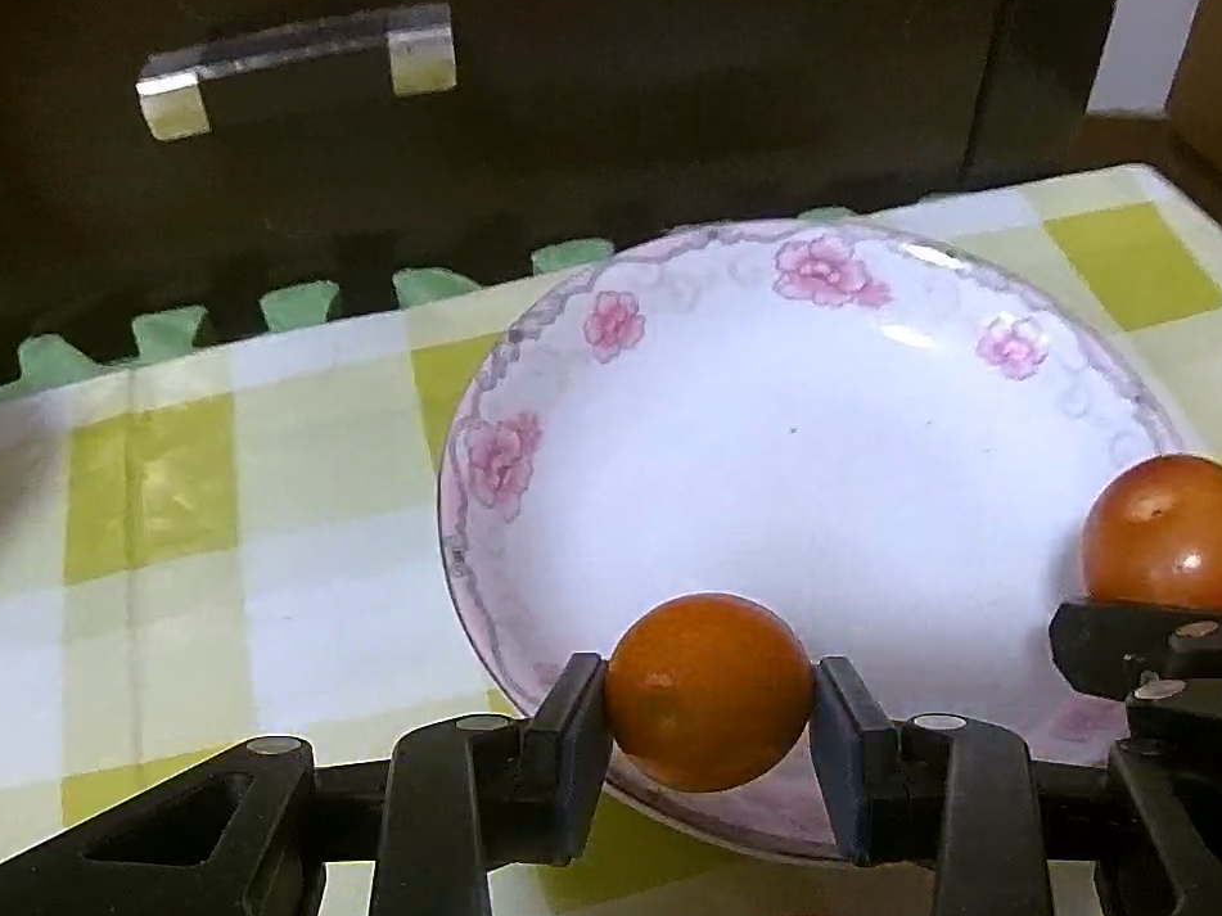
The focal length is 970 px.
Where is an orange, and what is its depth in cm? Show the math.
Position in the image: (708, 684)
Endpoints: (636, 762), (779, 619)
Apparent size = √((779 − 636)² + (762 − 619)²) = 202 px
Physical size ≈ 3.2 cm
Depth = focal length × physical size ÷ apparent size = 970 × 3.2 ÷ 202 = 15.4 cm
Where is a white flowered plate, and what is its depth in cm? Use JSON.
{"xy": [851, 429], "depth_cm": 26.5}
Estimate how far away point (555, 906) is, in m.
0.185
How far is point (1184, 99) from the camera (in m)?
0.822
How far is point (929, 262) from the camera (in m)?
0.273
